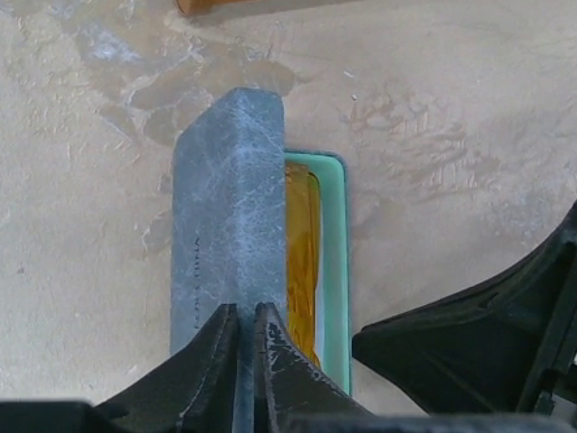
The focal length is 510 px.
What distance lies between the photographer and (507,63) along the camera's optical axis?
30.8 cm

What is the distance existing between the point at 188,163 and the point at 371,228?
0.362 feet

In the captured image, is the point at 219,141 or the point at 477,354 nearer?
the point at 219,141

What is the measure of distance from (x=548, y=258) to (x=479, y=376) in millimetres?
60

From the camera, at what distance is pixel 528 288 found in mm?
169

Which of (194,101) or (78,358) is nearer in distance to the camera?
(78,358)

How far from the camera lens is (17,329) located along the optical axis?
205mm

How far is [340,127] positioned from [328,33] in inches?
2.06

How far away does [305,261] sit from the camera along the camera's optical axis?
0.786 ft

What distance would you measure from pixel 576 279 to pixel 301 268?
116mm

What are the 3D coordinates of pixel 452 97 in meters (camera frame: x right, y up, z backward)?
(0.093, 0.068, -0.291)

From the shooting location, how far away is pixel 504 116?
300 mm

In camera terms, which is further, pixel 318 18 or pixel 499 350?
pixel 318 18

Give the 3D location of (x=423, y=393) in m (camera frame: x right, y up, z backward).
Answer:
(0.058, -0.076, -0.217)

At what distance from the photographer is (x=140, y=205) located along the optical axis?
229 millimetres

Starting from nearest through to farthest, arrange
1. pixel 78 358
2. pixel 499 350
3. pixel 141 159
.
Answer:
1. pixel 499 350
2. pixel 78 358
3. pixel 141 159

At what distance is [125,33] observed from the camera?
0.787 feet

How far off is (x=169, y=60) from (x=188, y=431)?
0.700 ft

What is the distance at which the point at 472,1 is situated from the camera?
30.7 centimetres

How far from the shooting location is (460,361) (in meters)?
0.201

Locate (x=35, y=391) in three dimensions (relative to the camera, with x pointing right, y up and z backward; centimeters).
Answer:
(-10.5, -7.2, -20.4)

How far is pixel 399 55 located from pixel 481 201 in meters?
0.093

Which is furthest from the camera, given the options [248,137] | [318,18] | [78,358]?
[318,18]
